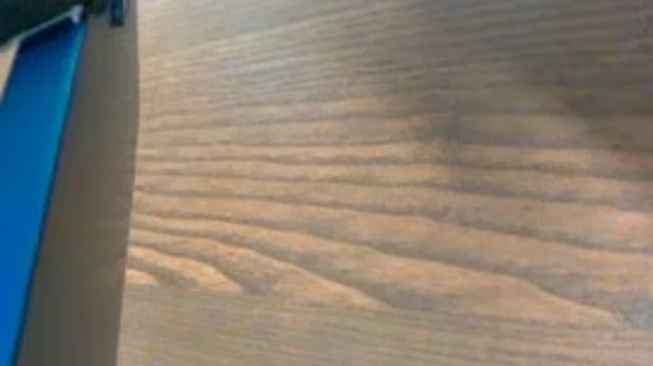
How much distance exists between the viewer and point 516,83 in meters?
0.318

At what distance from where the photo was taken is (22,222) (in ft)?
0.239

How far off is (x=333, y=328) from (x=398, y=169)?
7.0 cm

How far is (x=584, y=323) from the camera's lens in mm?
273

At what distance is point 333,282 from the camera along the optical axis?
13.23 inches

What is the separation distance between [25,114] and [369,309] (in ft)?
0.827

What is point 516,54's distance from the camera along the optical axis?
12.70 inches

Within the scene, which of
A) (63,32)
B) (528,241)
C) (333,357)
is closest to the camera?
(63,32)

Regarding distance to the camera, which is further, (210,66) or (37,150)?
(210,66)

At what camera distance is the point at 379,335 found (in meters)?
0.314

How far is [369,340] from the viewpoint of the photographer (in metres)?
0.316

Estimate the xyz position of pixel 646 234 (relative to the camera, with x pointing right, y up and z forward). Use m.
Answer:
(0.097, -0.016, 0.272)

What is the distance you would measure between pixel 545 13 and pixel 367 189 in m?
0.096

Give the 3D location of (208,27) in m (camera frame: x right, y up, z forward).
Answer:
(-0.068, 0.090, 0.449)

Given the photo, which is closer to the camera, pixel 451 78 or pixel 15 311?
pixel 15 311

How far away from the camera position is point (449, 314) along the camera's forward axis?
0.987ft

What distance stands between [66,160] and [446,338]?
23.4cm

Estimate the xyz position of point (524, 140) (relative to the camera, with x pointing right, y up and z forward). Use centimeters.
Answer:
(6.9, 1.5, 30.8)

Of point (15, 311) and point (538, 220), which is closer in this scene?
point (15, 311)

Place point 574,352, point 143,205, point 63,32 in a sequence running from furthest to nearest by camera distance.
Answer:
1. point 143,205
2. point 574,352
3. point 63,32

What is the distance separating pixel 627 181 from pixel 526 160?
3.5 cm

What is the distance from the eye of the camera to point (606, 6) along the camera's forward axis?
308mm

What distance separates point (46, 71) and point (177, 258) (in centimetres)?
32.1
